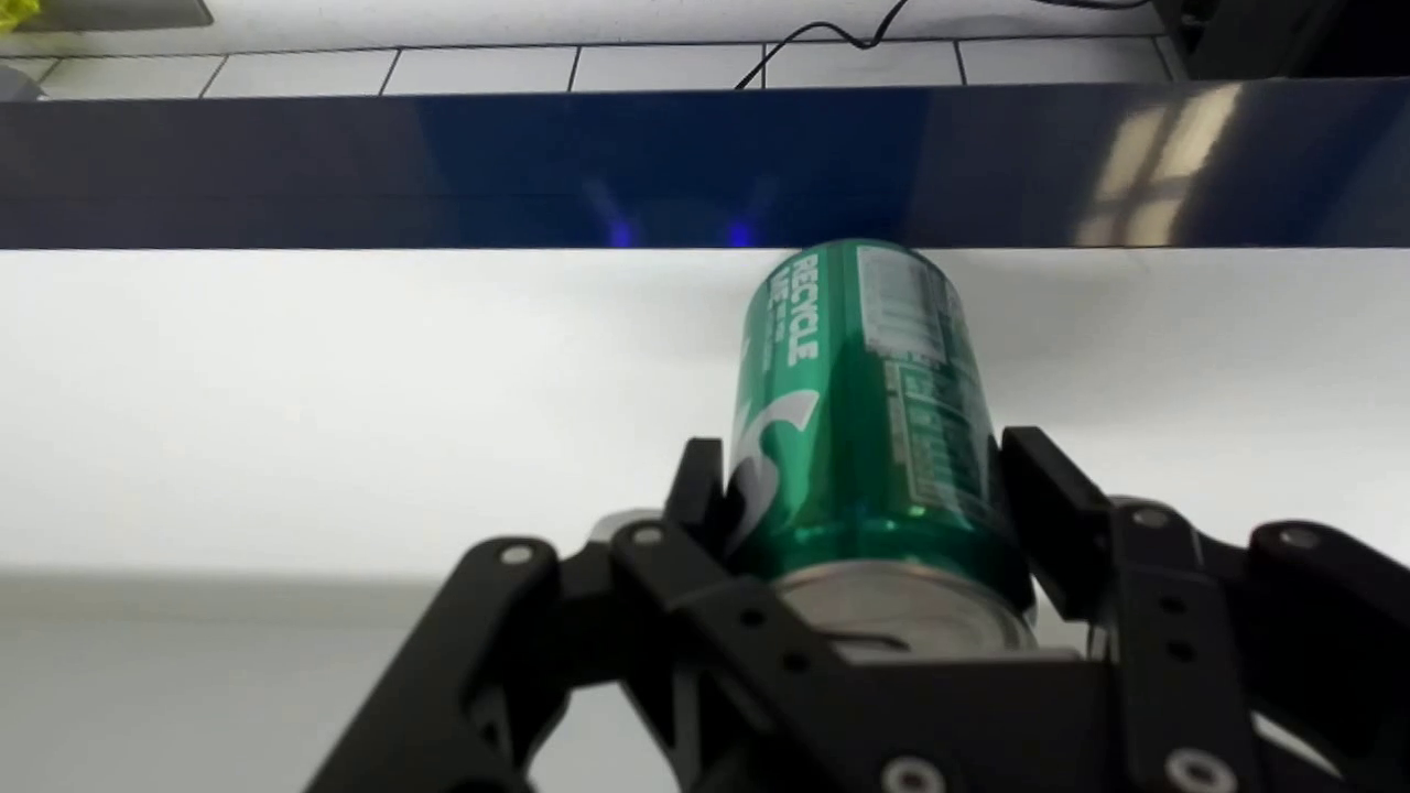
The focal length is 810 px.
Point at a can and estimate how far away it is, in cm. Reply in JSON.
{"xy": [854, 332], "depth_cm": 16.6}
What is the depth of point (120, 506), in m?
0.375
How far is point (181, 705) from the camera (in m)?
0.461
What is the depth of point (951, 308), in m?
0.185
